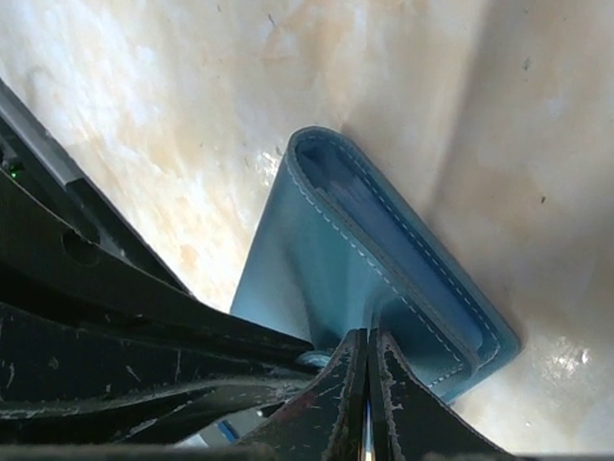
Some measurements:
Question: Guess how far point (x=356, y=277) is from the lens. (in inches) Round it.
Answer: 6 in

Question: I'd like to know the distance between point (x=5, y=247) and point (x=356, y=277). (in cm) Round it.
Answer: 7 cm

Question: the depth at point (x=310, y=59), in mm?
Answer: 148 mm

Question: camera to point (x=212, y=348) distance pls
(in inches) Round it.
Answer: 6 in

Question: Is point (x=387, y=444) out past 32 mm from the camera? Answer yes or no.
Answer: yes

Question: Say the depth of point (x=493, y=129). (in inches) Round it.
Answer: 4 in

